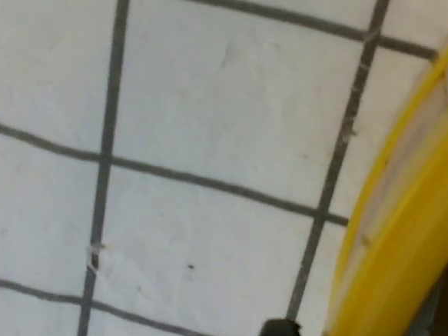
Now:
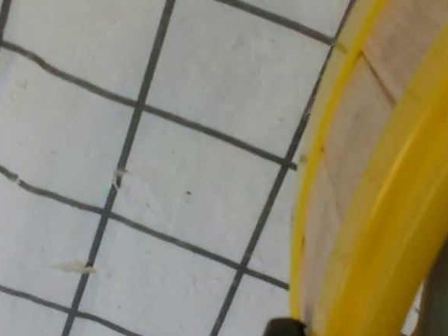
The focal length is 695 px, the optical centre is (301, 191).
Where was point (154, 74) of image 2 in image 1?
[118, 115]
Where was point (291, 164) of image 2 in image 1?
[329, 216]
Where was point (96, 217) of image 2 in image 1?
[75, 309]
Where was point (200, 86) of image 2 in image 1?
[184, 123]
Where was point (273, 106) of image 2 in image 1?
[290, 140]
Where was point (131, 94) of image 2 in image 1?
[91, 146]
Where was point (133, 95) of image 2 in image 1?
[94, 147]
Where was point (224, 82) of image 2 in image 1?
[217, 114]
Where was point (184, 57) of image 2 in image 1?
[156, 85]
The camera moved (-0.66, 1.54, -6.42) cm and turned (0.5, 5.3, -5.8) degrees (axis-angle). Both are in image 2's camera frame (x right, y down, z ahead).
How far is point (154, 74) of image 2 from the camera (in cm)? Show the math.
Match in image 1: (118, 115)
Lens distortion: small
Corrected for the turn = (118, 115) rotated by (-0.5, -5.3, 5.8) degrees = (56, 97)
Disparity in x = 56 - 154 = -98 px
Pixels from centre = 56 - 301 = -245 px
Depth = (focal length · move right - pixels from centre · move ahead) / disparity = (695 · (-0.66) - (-245) · (-6.42)) / (-98) = (-458.7 - 1572.9) / (-98) = -2031.6 / (-98) = 20.7 cm
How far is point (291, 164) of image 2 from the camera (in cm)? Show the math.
Match in image 1: (329, 216)
Lens distortion: small
Corrected for the turn = (329, 216) rotated by (-0.5, -5.3, 5.8) degrees = (262, 222)
Disparity in y = 222 - 164 = 58 px
Pixels from centre = 222 - 191 = 31 px
Depth = (focal length · move down - pixels from centre · move ahead) / disparity = (695 · 1.54 - 31 · (-6.42)) / 58 = (1070.3 - (-199.02)) / 58 = 1269.32 / 58 = 21.9 cm
